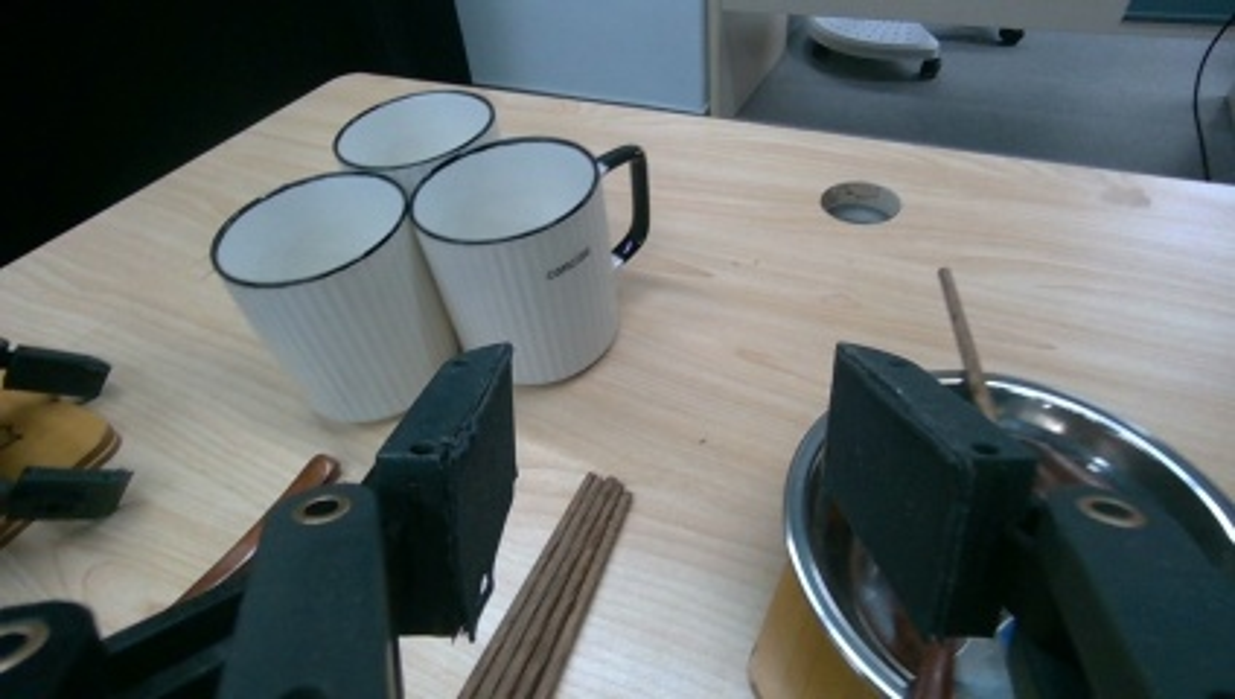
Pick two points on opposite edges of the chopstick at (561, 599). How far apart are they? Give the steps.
Physical size: about 2.6 cm
Opposite edges: (528, 580), (583, 612)
Apparent size = sqrt((583 - 528)^2 + (612 - 580)^2) = 64 px
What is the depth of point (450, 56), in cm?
158.1
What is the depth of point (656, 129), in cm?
50.8
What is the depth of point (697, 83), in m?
1.60
